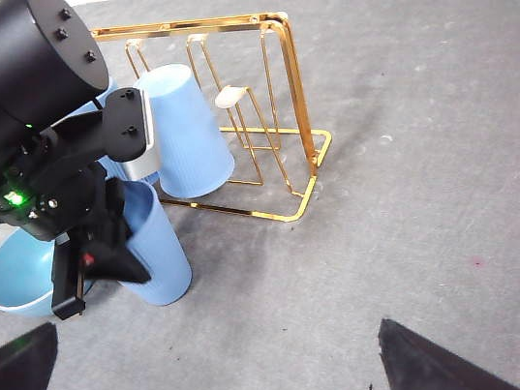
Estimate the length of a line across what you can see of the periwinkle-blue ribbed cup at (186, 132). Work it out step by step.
Physical span ≈ 12.4 cm
Endpoints: (168, 65), (203, 193)
Span in pixels = √((203 - 168)² + (193 - 65)²) = 133 px
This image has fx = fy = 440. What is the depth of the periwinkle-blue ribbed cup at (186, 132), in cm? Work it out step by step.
Distance = focal length · physical span / span in pixels = 440 · 12.4 / 133 = 41.0 cm
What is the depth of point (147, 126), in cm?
26.0
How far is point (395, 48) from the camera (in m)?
0.54
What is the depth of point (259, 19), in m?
0.35
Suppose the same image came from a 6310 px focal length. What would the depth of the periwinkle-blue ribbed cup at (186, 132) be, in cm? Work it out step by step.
Distance = focal length · physical span / span in pixels = 6310 · 12.4 / 133 = 588.3 cm
